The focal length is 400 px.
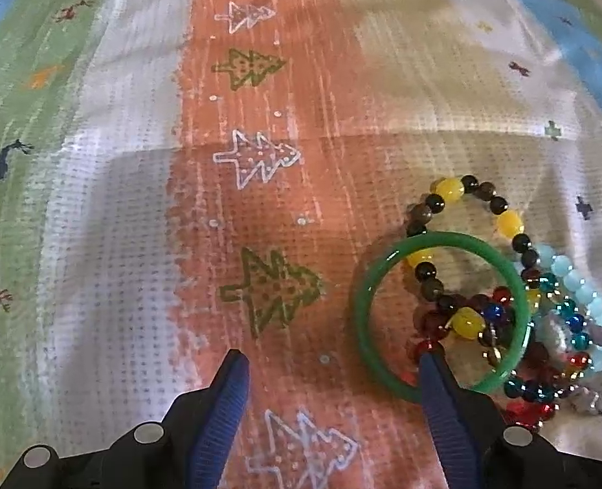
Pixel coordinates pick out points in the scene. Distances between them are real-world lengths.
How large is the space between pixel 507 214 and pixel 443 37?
0.508 feet

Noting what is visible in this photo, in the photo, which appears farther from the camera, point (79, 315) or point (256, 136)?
point (256, 136)

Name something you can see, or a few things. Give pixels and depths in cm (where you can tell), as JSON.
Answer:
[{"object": "striped cloth", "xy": [101, 224], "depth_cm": 16.6}, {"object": "yellow-and-brown bead bracelet", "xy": [482, 204]}, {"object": "green bangle", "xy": [372, 282]}]

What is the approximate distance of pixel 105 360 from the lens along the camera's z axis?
0.140m

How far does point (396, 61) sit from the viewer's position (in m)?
0.232

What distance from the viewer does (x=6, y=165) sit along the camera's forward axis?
174mm

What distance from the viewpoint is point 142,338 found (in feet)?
0.481

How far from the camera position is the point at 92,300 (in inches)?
5.91

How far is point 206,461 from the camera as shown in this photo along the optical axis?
0.073 meters

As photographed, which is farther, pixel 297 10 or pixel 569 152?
pixel 297 10

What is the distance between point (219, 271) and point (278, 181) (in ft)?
0.173

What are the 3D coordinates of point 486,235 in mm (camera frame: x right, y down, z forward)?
(92, -5, 184)

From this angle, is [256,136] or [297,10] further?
[297,10]

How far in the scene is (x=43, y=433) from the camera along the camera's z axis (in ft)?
0.404

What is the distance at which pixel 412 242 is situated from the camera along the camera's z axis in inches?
6.53

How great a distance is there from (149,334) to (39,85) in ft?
0.614

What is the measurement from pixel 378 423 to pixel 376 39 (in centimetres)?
23.3

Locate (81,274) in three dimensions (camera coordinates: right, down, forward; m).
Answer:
(-0.096, 0.012, 0.155)
